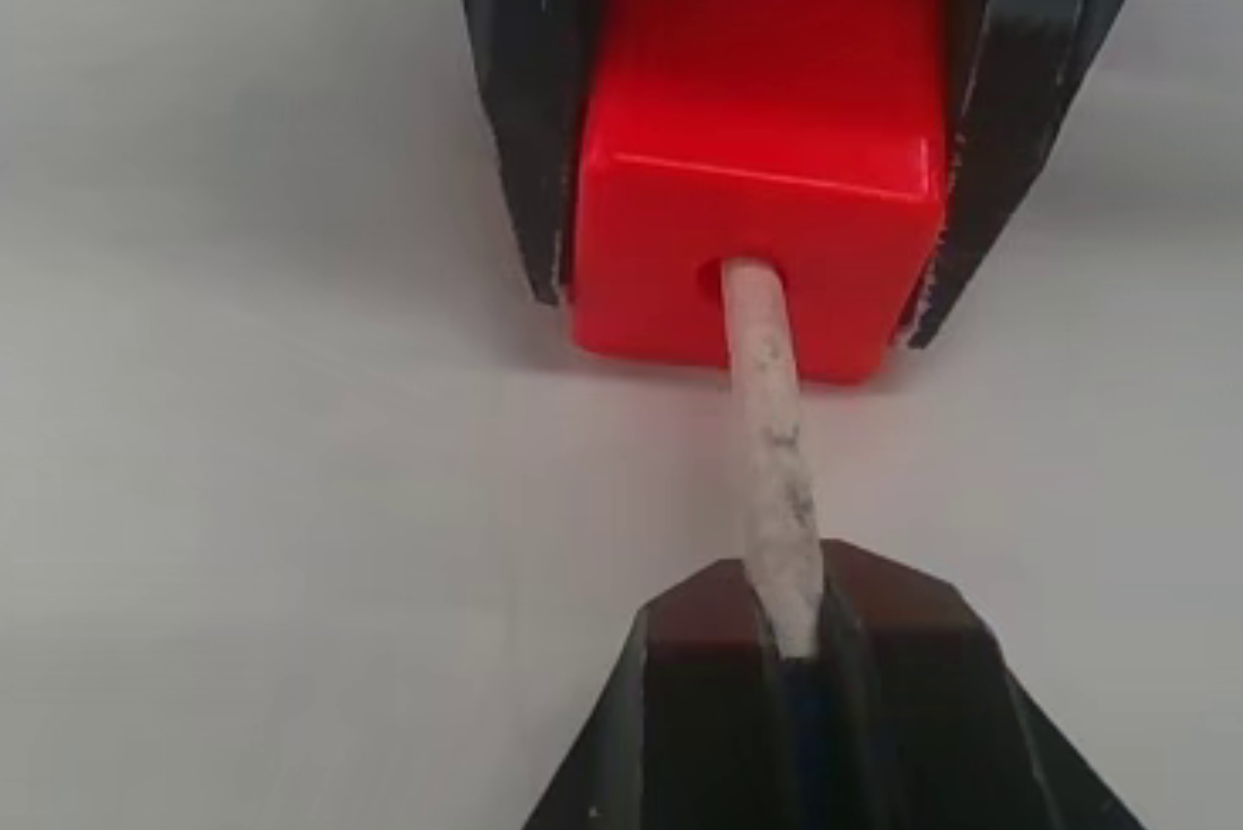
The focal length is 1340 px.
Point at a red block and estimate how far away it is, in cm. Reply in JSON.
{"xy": [767, 99], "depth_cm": 10.7}
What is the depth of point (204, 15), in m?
0.15
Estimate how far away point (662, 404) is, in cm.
12.8
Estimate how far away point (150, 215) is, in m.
0.14
